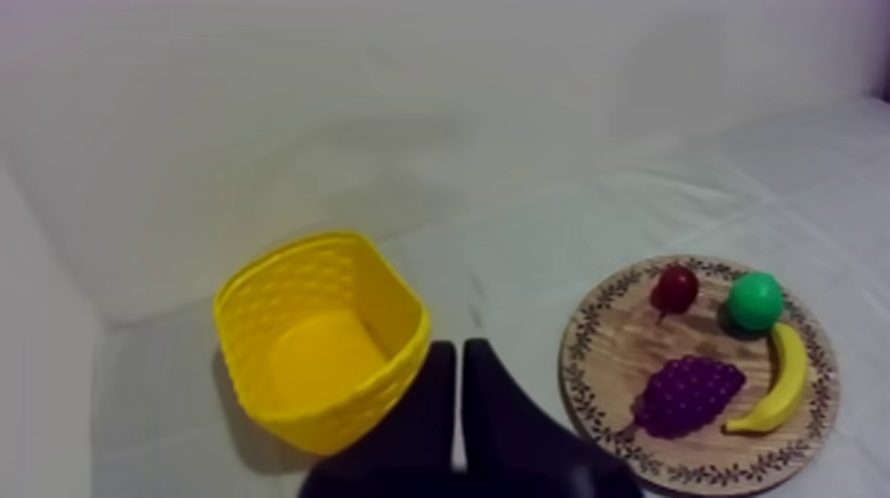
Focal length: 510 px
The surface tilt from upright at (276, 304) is 6 deg.
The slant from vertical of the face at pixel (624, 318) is 79 deg.
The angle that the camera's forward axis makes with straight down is 51 deg.
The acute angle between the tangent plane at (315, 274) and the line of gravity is 7 deg.
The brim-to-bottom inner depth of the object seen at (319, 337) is 11.1 centimetres.
